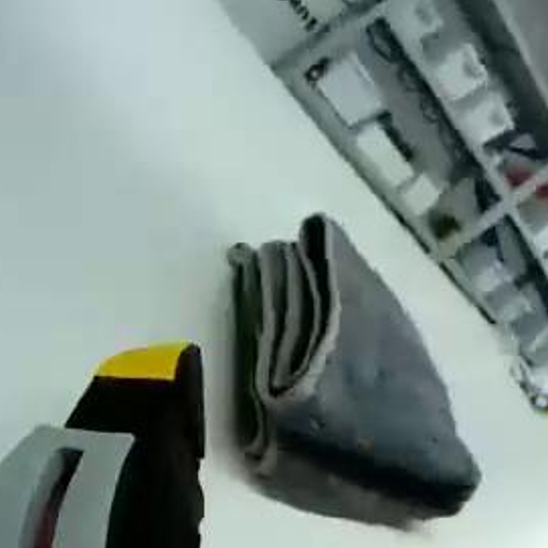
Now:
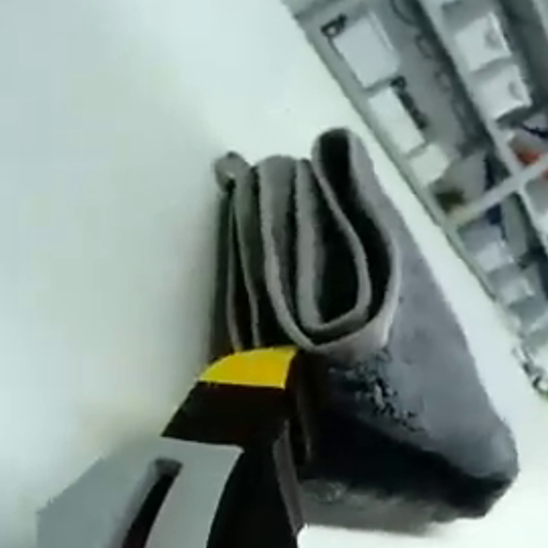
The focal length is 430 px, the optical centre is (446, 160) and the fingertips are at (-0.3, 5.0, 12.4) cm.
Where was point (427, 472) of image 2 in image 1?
[390, 477]
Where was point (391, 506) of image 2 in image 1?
[372, 504]
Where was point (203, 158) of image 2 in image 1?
[212, 243]
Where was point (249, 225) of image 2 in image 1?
[255, 305]
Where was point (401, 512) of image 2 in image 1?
[383, 509]
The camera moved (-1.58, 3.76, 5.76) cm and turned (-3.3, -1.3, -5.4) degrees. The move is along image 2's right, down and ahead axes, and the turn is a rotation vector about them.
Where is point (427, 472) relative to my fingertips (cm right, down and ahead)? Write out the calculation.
In image 1: (390, 477)
Lens distortion: too large to triangulate
Depth: about 13.8 cm
Right of the camera: about -0.7 cm
Down from the camera: about 12.4 cm
From the fingertips = (right, down, depth) - fingertips = (-0.7, 12.4, 13.8) - (-0.3, 5.0, 12.4) = (-0.4, 7.4, 1.4) cm
Between the fingers? no
